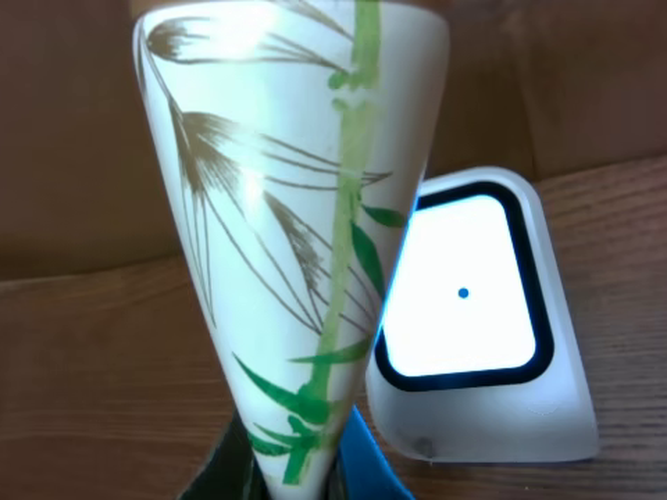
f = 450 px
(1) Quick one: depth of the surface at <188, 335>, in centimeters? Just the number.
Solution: 35.9
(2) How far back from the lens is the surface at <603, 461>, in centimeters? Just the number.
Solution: 21.0
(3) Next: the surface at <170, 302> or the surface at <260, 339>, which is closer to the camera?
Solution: surface at <260, 339>
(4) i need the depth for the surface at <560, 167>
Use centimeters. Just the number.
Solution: 28.0
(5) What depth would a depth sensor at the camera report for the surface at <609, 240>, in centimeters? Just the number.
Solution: 25.3
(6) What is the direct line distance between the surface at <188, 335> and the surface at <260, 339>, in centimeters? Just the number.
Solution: 32.0
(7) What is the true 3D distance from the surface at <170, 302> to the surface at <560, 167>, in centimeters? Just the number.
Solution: 31.4
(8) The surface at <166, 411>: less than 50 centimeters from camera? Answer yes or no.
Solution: yes
